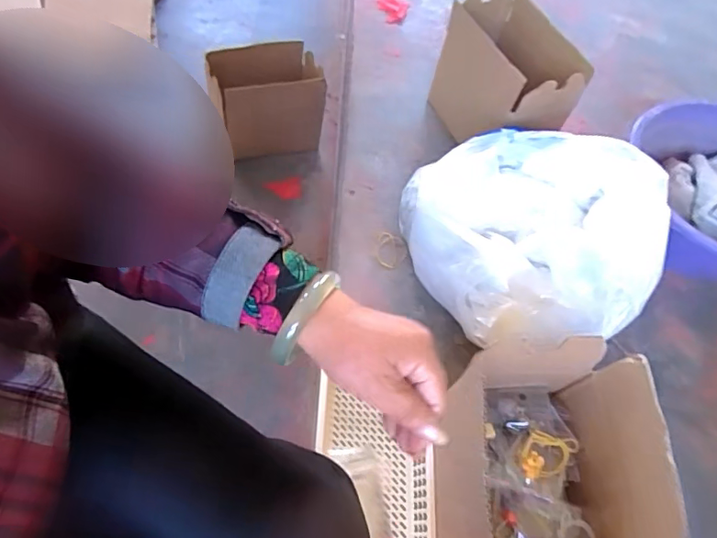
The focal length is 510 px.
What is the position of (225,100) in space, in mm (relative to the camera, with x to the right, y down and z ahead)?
(-239, -300, 890)

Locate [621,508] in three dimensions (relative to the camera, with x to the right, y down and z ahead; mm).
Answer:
(224, 205, 461)

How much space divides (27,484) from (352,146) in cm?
69.8

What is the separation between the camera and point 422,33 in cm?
101.6

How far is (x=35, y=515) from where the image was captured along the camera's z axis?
243 millimetres

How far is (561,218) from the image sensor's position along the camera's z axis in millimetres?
642

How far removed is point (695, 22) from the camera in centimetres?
111.4

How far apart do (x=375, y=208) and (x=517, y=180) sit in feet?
0.719

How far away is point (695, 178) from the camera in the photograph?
0.813 m

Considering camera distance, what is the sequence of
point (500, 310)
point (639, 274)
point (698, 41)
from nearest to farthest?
point (500, 310), point (639, 274), point (698, 41)

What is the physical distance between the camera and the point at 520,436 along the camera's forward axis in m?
0.527

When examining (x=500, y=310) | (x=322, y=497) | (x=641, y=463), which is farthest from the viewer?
(x=500, y=310)

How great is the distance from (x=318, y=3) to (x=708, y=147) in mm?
931

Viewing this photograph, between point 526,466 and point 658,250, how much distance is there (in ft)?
1.062

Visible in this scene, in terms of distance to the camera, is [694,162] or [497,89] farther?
[694,162]

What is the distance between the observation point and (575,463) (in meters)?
0.542

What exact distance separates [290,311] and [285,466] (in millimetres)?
134

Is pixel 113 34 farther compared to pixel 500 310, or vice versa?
pixel 113 34

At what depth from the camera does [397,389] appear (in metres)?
0.322

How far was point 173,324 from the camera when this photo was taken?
0.832 m

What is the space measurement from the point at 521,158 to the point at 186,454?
55.6 centimetres

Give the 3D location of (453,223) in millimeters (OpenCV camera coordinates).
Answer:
(110, -54, 620)

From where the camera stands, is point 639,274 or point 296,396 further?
point 296,396
